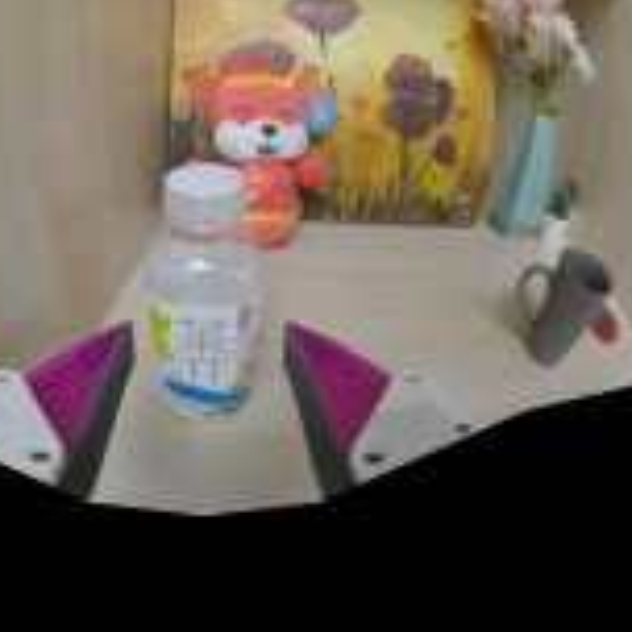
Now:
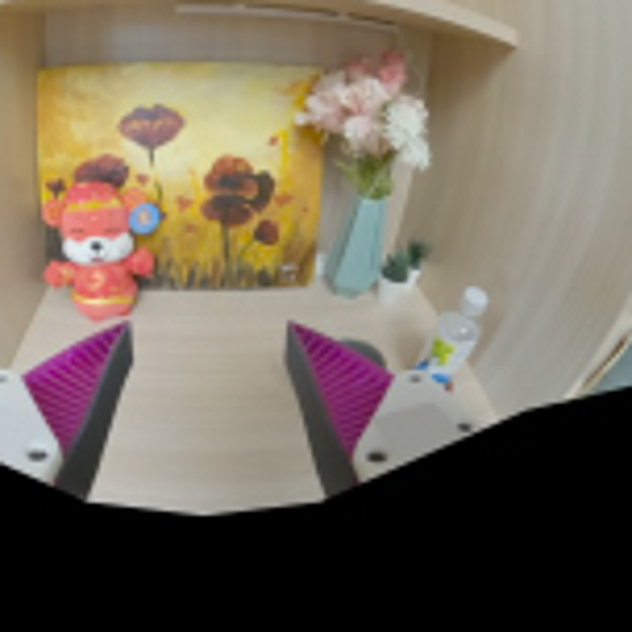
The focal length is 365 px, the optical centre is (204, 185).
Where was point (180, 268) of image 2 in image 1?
[350, 189]
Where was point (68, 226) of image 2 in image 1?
[227, 105]
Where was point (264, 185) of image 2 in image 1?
[443, 93]
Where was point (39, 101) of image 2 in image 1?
out of view
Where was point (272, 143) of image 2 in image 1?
[449, 47]
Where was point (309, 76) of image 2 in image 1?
out of view
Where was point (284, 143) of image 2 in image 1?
[460, 50]
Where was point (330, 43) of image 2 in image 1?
out of view
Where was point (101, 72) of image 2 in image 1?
out of view
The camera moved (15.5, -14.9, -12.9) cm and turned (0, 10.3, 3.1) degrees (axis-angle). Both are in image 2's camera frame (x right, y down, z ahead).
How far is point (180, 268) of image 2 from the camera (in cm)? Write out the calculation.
Match in image 1: (350, 189)
Lens distortion: too large to triangulate
Depth by eye ≈ 63.7 cm
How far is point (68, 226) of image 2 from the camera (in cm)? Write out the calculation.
Match in image 1: (227, 105)
Lens distortion: too large to triangulate
Depth by eye ≈ 52.0 cm
